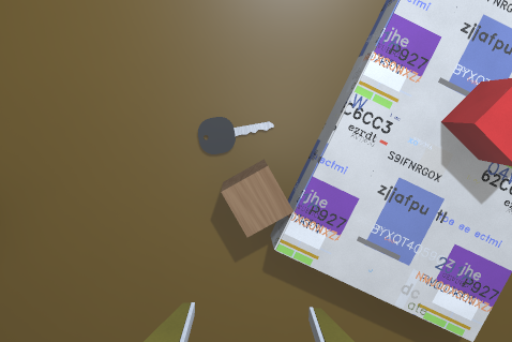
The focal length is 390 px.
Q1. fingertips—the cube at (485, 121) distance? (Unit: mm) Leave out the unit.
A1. 189

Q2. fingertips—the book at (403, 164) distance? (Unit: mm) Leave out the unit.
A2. 187

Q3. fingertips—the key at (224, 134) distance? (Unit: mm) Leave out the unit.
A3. 184

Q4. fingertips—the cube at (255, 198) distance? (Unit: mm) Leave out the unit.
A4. 145

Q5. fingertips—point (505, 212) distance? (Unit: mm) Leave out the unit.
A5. 236

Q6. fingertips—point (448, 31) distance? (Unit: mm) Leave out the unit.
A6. 234

